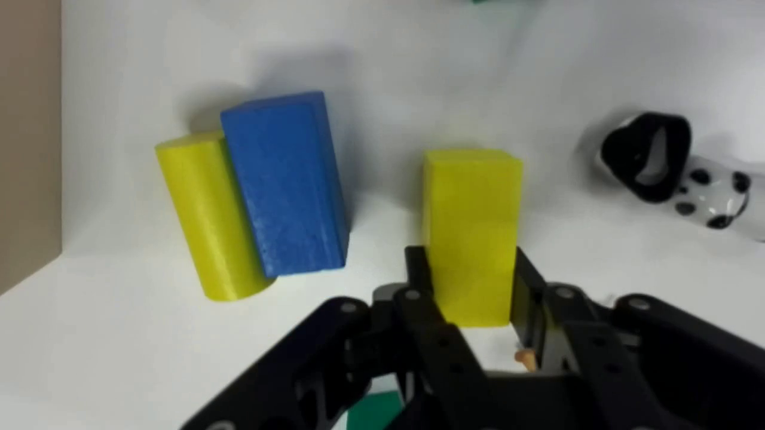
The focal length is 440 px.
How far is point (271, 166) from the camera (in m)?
0.140
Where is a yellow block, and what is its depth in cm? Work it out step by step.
Pixel: (195, 163)
Endpoints: (182, 227), (243, 206)
Size in the image = sqrt((243 - 182)**2 + (227 - 206)**2) = 65 px
True size ~ 2.2 cm
Depth = focal length * true size / size in the image = 440 * 2.2 / 65 = 14.9 cm
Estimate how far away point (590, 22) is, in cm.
15.2
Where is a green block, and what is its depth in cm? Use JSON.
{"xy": [373, 412], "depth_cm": 20.7}
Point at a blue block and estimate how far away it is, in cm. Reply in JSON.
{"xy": [275, 127], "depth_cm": 13.5}
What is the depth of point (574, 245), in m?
0.186
